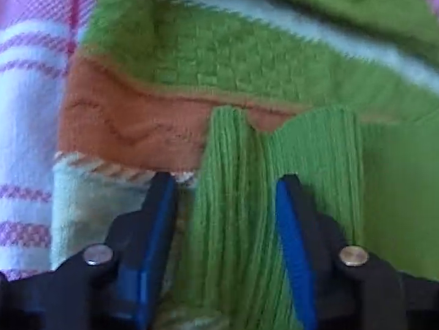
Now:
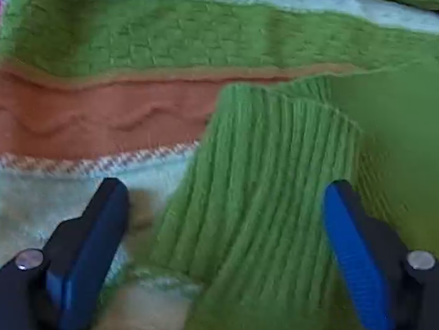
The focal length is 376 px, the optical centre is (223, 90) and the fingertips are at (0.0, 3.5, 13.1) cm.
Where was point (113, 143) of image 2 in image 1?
[195, 159]
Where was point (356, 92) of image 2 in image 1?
[393, 142]
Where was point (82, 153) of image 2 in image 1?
[165, 165]
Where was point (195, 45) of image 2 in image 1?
[271, 75]
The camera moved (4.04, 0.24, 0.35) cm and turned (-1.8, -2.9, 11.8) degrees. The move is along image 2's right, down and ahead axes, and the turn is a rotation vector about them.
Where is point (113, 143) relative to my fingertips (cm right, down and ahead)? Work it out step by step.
Match in image 1: (195, 159)
Lens distortion: small
Corrected for the turn = (195, 159) rotated by (1.8, 2.9, -11.8) degrees = (227, 149)
Shift in x = 227 − 113 = 114 px
Pixels from centre = 227 − 223 = 4 px
Depth = (focal length × move right − pixels from centre × move ahead) ÷ shift = (376 × 4.04 − 4 × 0.35) ÷ 114 = (1519.04 − 1.4) ÷ 114 = 1517.64 ÷ 114 = 13.3 cm
Right of the camera ≈ -4.1 cm
Down from the camera ≈ 1.9 cm
From the fingertips = (right, down, depth) − fingertips = (-4.1, 1.9, 13.3) − (0.0, 3.5, 13.1) = (-4.1, -1.6, 0.2) cm
Between the fingers? maybe
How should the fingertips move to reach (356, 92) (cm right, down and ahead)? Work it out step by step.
Match in image 1: (393, 142)
Lens distortion: too large to triangulate
Depth by eye ≈ 17.8 cm
Right of the camera ≈ 6.6 cm
Down from the camera ≈ 0.1 cm
From the fingertips = (right, down, depth) − fingertips = (6.6, 0.1, 17.8) − (0.0, 3.5, 13.1) = (6.6, -3.4, 4.7) cm
Between the fingers? no
